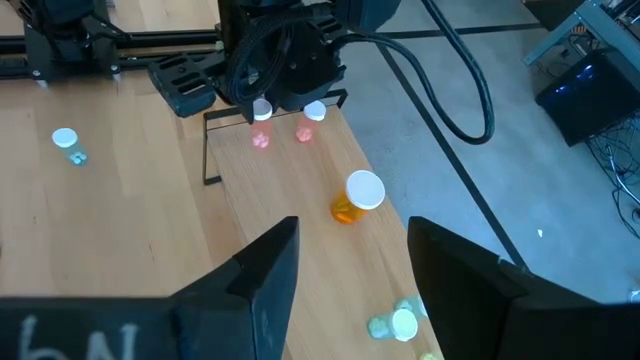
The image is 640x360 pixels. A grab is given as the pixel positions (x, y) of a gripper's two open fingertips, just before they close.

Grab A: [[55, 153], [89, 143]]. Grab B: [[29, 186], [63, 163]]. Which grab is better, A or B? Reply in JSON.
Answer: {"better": "A", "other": "misses"}

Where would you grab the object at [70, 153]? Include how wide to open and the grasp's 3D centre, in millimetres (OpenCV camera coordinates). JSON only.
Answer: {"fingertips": [[54, 156], [90, 141]], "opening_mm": 48, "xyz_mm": [-351, -42, 457]}

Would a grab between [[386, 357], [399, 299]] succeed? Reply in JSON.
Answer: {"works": true}

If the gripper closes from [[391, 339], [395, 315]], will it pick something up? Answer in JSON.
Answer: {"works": false, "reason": "too_narrow"}

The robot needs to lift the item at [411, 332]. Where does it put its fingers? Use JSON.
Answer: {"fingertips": [[386, 300], [396, 352]]}

